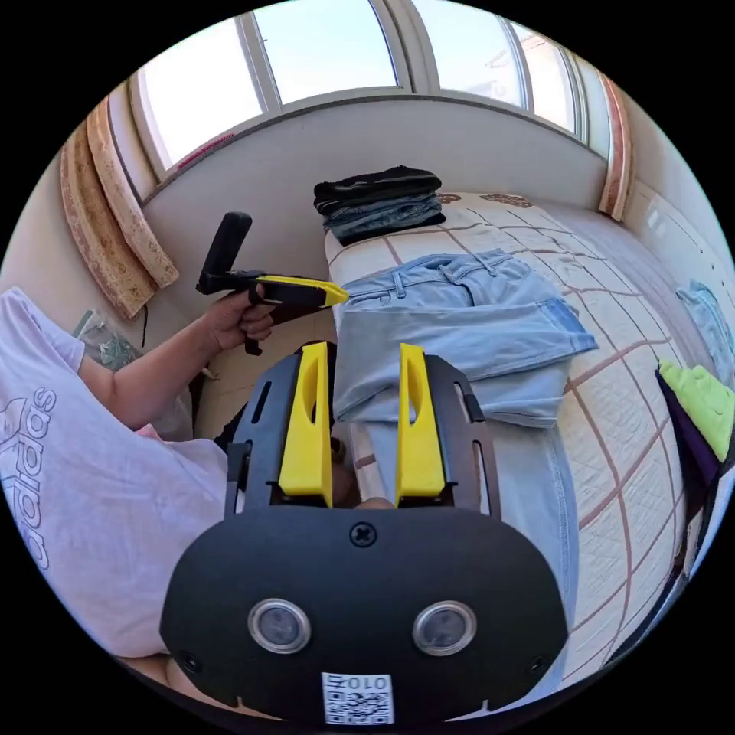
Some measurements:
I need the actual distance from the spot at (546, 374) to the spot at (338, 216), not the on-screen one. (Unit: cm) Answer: 56.2 centimetres
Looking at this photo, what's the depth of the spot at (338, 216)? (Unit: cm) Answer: 46.1 centimetres
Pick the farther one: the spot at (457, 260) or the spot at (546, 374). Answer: the spot at (457, 260)
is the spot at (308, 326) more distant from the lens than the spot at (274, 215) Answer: yes
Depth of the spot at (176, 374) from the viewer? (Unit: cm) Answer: 24.5 centimetres
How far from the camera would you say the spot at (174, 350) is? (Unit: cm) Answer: 23.7 centimetres
